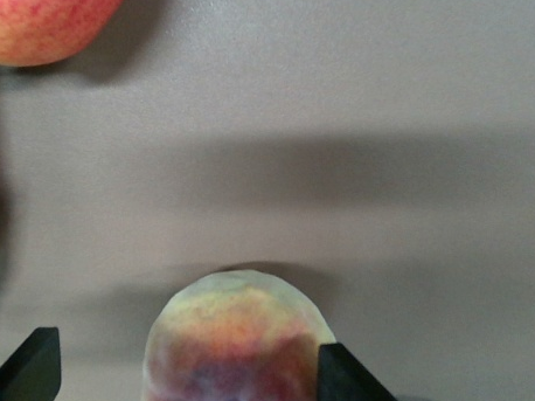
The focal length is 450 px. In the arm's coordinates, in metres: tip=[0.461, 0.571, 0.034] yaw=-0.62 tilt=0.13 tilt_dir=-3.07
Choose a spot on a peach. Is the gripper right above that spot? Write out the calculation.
Peach: at (231, 348)
Spot straight below the gripper: (196, 340)
Error right in the image ~ 0.014 m
Error up in the image ~ 0.004 m
Image right, in the arm's axes = (cos(yaw), sin(yaw)) = (cos(-0.62), sin(-0.62)) = (0.814, -0.581)
Image up, in the arm's axes = (-sin(yaw), cos(yaw)) = (0.581, 0.814)
Move = error right * image right + error up * image up = 0.014 * (0.814, -0.581) + 0.004 * (0.581, 0.814) = (0.014, -0.005) m
New position = tip + move = (0.461, 0.571) + (0.014, -0.005) = (0.475, 0.566) m
Length of the move = sqrt(0.014**2 + (-0.005)**2) = 0.015 m
Lined up (within 0.02 m)? 0.015 < 0.02, so yes
